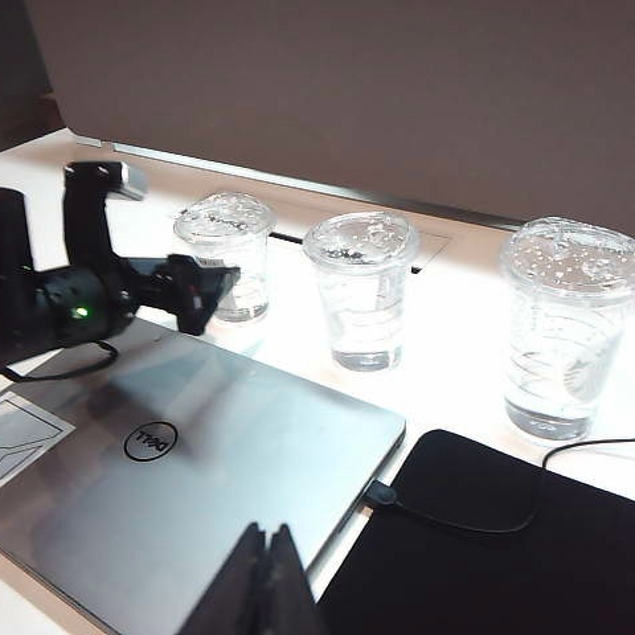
1. How far away does the laptop located at (x=142, y=463) sit from the point where this was shot (mm)?
445mm
2. Which way is the laptop located at (x=142, y=463) from the fingertips, left or right, and how far (mm)?
133mm left
3. how far ahead of the gripper tips is the cup located at (x=577, y=277) along its axis
Answer in mm.
279mm
4. Which way is the cup located at (x=577, y=277) from the gripper, left or right?
right
